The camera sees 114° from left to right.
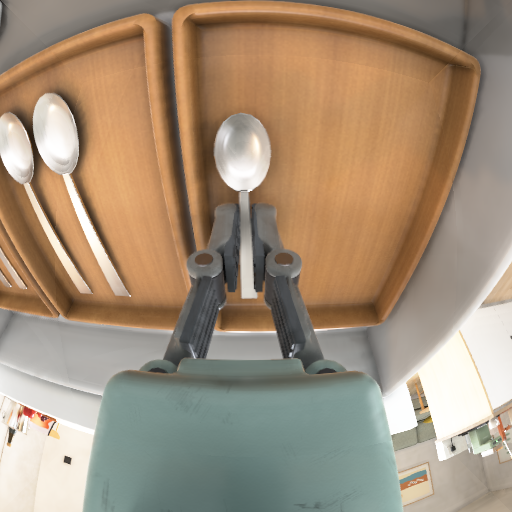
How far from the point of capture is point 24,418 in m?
0.901

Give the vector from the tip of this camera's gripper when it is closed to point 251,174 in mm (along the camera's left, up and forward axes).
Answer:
(-3, 30, -11)

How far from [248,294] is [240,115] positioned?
0.123 m

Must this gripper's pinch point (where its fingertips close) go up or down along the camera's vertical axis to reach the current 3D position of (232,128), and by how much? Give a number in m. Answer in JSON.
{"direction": "up", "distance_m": 0.048}

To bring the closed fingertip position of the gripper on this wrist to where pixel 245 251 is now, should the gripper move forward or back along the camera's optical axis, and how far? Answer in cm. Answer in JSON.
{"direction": "forward", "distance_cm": 1.9}

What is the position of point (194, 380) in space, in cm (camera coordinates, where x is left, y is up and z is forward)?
(1.4, -2.9, 5.4)

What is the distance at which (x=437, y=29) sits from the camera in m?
0.085

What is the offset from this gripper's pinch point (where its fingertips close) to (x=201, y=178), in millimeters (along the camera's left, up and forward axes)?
(26, 34, 5)

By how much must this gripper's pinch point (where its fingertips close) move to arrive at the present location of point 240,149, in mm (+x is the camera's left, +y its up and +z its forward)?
(2, 41, -18)

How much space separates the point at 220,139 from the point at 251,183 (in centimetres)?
2.8

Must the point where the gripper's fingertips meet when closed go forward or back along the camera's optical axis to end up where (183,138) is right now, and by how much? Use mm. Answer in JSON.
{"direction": "back", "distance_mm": 21}

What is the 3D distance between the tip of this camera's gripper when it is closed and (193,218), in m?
0.035

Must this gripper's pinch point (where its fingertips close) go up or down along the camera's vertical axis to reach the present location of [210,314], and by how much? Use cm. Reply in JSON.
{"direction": "down", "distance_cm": 3.4}

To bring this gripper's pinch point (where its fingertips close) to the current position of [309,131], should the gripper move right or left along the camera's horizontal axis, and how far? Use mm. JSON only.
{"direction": "right", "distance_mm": 37}

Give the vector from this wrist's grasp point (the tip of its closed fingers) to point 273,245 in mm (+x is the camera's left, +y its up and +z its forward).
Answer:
(-13, -6, -25)

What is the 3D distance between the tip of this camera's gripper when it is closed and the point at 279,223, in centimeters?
4.9

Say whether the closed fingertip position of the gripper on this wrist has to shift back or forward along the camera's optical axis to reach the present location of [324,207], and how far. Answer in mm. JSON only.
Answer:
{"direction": "forward", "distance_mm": 34}

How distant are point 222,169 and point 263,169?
2.0 cm

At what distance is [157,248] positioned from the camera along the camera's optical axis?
0.191 m

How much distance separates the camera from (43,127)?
0.114 metres
